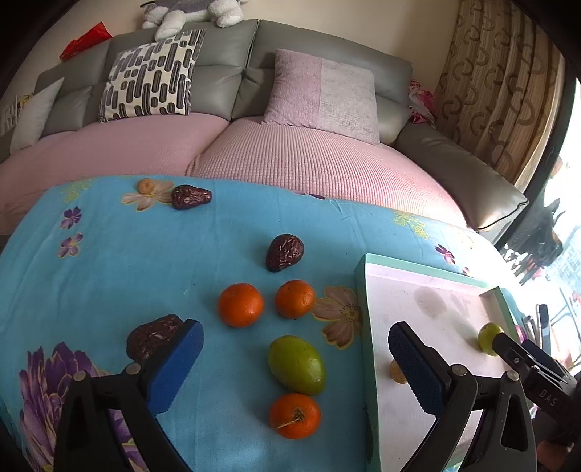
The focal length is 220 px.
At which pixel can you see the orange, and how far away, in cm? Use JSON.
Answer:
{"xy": [295, 416], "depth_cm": 11.8}

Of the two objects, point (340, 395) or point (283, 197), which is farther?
point (283, 197)

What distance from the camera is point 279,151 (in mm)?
446

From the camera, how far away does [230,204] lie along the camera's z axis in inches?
11.27

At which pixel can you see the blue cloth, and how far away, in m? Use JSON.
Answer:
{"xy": [153, 261], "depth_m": 0.199}

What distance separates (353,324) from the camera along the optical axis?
209 millimetres

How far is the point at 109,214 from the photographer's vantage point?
22.1 cm

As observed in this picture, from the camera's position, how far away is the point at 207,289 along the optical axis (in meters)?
0.20

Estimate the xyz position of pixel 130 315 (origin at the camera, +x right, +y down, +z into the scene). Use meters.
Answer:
(-0.147, 0.054, 0.156)

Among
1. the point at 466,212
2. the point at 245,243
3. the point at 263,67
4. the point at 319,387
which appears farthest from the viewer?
the point at 263,67

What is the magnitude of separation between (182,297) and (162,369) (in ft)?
0.44

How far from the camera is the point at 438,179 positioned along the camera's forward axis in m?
0.62

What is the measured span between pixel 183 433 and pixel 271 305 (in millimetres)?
139

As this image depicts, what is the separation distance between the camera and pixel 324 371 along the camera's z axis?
0.15m

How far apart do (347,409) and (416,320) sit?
13.2 cm

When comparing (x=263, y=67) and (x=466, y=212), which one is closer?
(x=466, y=212)

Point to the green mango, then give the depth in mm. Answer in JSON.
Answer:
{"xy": [296, 365], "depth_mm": 143}

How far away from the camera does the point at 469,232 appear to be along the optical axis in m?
0.44

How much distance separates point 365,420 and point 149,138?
0.66m

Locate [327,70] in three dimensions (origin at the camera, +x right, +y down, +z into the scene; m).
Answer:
(0.116, -0.646, 0.572)
